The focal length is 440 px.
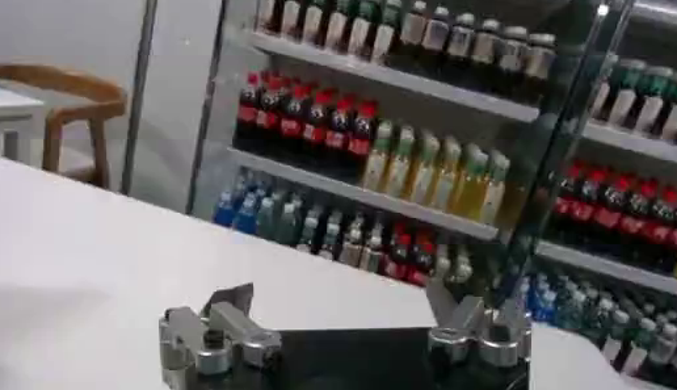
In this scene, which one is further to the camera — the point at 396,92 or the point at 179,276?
the point at 396,92

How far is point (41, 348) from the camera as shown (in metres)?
0.33

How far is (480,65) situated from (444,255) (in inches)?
23.20

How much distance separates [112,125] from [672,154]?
2.18 meters

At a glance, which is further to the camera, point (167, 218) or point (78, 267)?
point (167, 218)

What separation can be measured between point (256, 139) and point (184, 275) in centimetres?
94.9

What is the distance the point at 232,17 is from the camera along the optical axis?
121.0 cm

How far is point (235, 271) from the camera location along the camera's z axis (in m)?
0.52

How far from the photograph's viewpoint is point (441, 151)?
4.323ft

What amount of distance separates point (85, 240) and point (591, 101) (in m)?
1.14

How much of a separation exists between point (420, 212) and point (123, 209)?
885 mm

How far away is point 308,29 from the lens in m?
1.28

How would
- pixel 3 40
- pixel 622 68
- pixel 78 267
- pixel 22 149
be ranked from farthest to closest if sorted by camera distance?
pixel 3 40
pixel 622 68
pixel 22 149
pixel 78 267

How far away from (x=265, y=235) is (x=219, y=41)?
604 mm

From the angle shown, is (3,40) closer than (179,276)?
No

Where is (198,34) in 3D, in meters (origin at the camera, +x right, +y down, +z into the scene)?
(-0.609, -0.695, 1.882)

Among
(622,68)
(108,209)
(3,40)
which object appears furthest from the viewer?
(3,40)

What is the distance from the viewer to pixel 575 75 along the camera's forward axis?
1.08 m

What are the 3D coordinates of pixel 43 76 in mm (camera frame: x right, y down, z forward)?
(-1188, -475, 1721)

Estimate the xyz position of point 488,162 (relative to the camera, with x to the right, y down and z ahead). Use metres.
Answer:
(0.450, -0.098, 1.308)

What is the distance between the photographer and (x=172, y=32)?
6.237 feet

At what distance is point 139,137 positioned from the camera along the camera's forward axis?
204.2cm

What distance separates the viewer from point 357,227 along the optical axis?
142.6 cm
